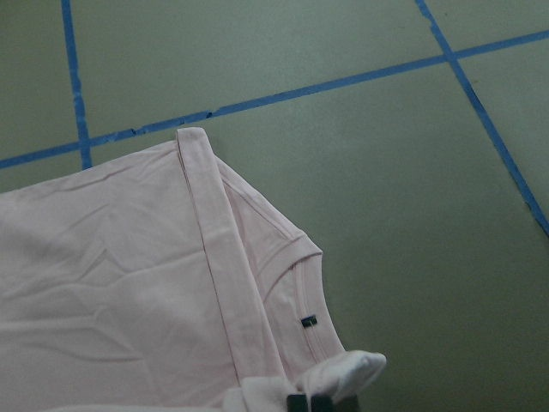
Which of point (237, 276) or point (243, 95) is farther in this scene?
point (243, 95)

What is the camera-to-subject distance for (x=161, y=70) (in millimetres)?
423

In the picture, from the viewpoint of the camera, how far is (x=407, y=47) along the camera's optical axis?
434mm

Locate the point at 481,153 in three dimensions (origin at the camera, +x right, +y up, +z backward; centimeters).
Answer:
(20.0, 5.0, -38.5)

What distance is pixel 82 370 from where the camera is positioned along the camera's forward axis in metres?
0.312

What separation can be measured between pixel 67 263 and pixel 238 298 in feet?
0.500

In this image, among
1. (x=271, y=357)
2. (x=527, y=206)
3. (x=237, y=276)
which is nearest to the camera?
(x=271, y=357)

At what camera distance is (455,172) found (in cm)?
37.7

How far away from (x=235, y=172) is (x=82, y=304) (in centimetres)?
17.3

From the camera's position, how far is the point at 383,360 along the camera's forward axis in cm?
27.1

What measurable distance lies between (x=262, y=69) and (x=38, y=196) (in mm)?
254

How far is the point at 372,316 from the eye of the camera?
32.8cm

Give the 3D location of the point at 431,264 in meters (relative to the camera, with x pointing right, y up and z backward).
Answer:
(0.136, -0.052, -0.344)

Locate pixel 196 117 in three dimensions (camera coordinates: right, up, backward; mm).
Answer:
(-80, 88, -401)

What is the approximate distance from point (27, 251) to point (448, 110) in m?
0.421

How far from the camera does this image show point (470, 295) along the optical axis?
0.334m

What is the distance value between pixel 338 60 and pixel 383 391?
1.063 feet

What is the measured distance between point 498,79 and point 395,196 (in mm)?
183

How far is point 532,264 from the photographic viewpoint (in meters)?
0.344

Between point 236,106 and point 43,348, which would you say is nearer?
point 43,348

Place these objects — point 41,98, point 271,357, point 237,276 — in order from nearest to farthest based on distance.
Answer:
point 271,357, point 237,276, point 41,98

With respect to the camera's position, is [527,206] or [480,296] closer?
[480,296]

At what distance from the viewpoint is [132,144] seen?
38.9 cm
